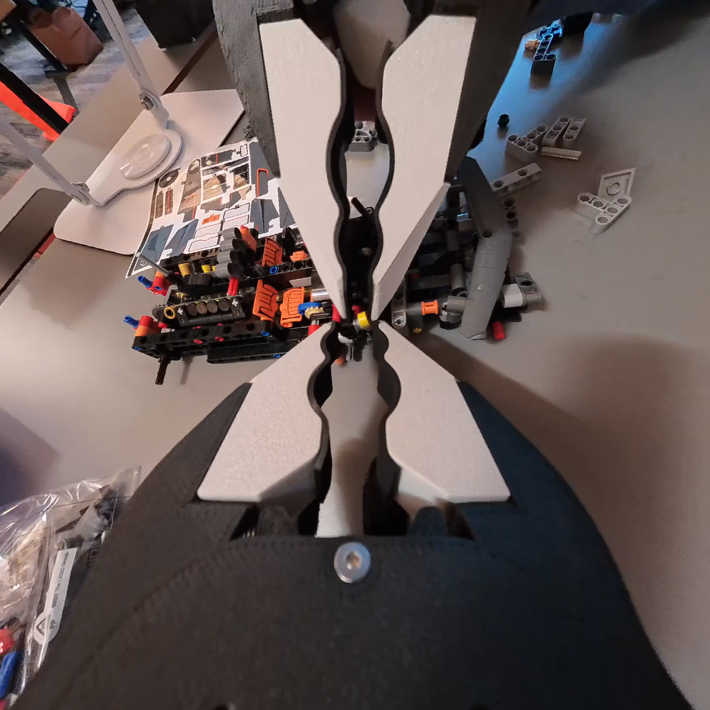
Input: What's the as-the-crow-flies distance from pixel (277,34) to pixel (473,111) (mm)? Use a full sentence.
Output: Taking depth into account, pixel (277,34) and pixel (473,111) are 65 mm apart.
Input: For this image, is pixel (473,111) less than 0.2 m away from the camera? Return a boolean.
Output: True
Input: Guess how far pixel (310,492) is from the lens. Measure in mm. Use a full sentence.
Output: Along the camera's viewing axis, pixel (310,492) is 72 mm out.
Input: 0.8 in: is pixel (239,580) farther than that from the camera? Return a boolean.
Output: True
